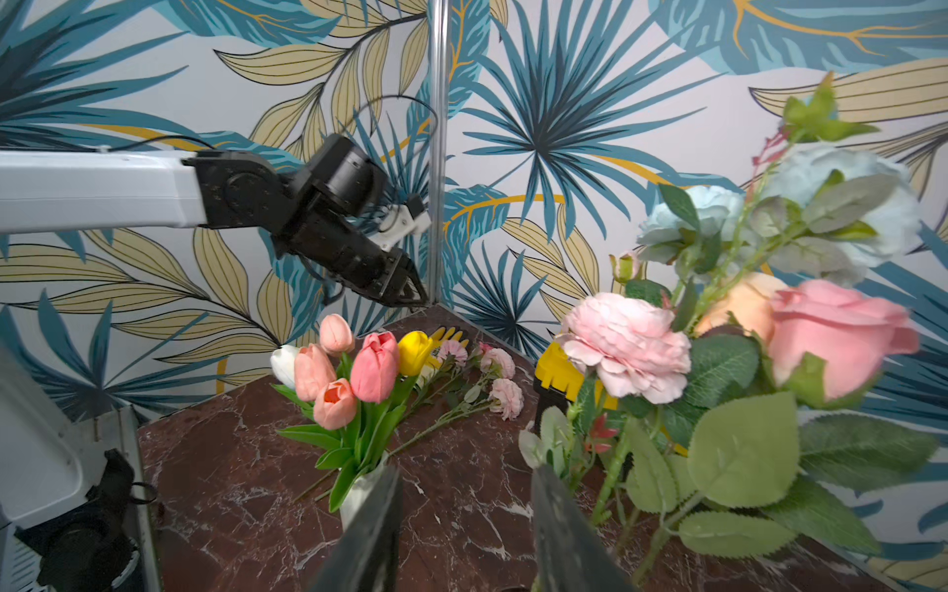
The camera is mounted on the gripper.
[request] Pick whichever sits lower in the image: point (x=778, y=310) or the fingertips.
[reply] The fingertips
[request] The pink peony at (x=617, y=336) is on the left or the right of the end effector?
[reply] Right
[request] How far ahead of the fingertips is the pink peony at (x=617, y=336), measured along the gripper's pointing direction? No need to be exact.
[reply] 102mm
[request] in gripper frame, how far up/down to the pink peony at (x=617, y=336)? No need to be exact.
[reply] Down: 21mm
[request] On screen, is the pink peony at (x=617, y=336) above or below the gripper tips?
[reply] Above
